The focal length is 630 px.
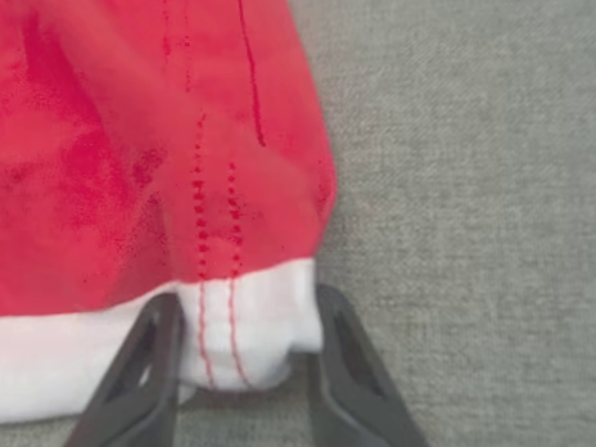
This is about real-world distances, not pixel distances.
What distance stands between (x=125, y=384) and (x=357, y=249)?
0.146ft

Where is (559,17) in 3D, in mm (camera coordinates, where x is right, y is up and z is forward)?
(47, 37, 122)

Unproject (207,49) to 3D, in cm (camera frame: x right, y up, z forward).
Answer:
(-1.9, 3.6, 13.1)

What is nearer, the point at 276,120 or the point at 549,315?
the point at 549,315

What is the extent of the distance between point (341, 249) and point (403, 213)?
1.2 cm

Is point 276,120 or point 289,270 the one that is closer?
point 289,270

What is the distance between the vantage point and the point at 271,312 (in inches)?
3.61

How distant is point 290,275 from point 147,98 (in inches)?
1.76

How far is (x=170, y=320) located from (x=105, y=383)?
0.01 meters

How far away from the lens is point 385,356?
0.10 metres

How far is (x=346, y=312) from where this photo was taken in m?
0.09

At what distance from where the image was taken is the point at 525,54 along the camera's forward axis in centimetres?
11.9

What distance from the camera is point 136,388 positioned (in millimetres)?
79

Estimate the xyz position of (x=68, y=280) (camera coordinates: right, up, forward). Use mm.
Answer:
(-42, -10, 112)

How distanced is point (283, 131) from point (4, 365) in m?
0.07

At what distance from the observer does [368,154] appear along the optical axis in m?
0.11

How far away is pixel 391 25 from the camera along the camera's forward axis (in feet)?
0.42

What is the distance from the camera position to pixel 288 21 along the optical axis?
131mm

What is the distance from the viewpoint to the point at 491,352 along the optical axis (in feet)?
0.31

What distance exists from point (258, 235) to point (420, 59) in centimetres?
5.0
